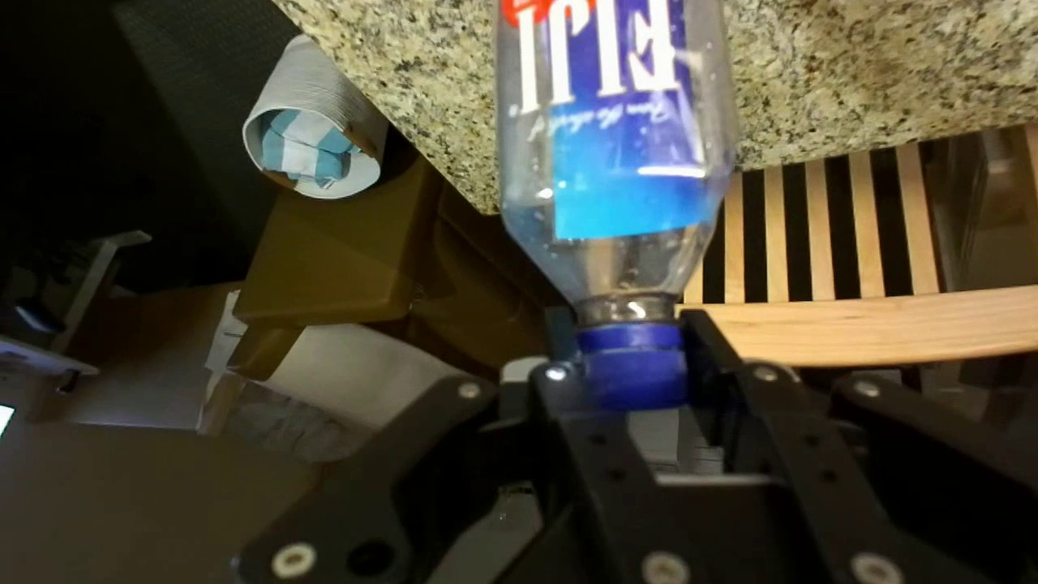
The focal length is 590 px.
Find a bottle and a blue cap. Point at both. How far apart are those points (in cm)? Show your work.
Bottle: at (614, 74), depth ~ 15.7 cm
Blue cap: at (636, 370), depth ~ 15.3 cm
Gap in the image plane ~ 7.8 cm
Depth gap = 15.7 - 15.3 = 0.4 cm
Total distance = sqrt(gap in the image plane**2 + depth gap**2) = sqrt(7.8**2 + 0.4**2) = 7.8 cm
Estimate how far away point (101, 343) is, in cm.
284.6
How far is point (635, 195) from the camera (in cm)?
15.5
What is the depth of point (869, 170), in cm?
57.8
